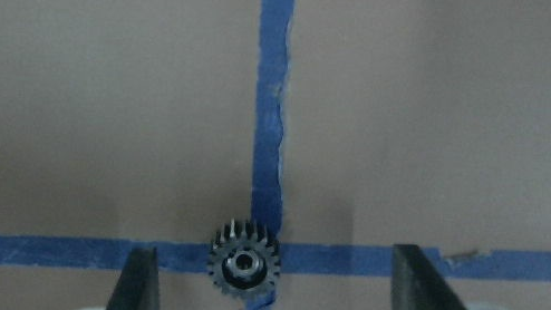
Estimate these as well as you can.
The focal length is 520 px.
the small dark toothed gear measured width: 0.02 m
